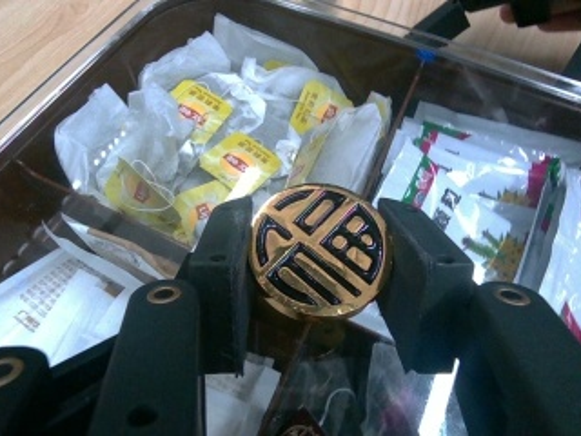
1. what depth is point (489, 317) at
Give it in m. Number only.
0.066
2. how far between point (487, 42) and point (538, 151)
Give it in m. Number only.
0.126
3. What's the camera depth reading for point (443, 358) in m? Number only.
0.079
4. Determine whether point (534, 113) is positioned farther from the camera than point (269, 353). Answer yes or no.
yes
